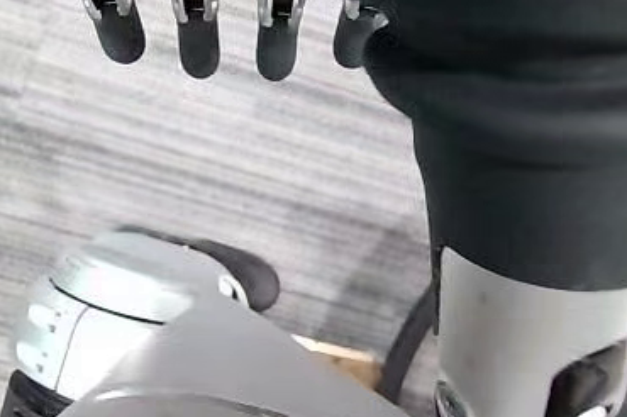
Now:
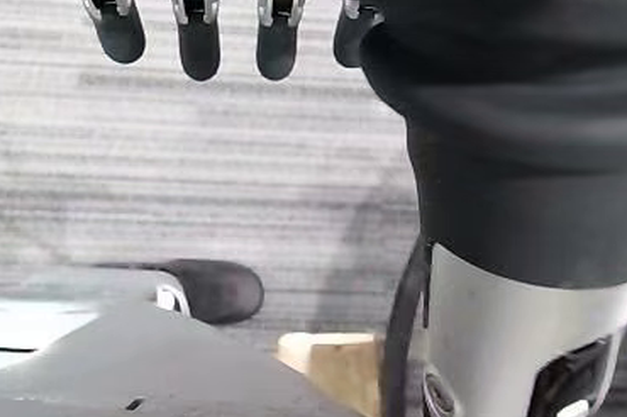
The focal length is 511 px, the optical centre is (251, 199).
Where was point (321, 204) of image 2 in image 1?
[353, 220]
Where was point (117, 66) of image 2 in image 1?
hidden
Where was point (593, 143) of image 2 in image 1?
on the gripper
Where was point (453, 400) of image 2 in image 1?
on the gripper
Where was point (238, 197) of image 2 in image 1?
[275, 194]
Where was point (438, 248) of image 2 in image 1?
on the gripper
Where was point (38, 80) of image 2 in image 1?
hidden
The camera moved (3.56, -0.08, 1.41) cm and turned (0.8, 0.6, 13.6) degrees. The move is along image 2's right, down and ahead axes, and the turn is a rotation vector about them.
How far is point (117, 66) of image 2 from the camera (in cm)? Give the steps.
Same point in image 1: hidden, so can't triangulate
Depth by eye ≈ 57.4 cm
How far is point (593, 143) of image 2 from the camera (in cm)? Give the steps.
Same point in image 1: it moves with the camera, so can't triangulate
Depth by eye ≈ 5.5 cm
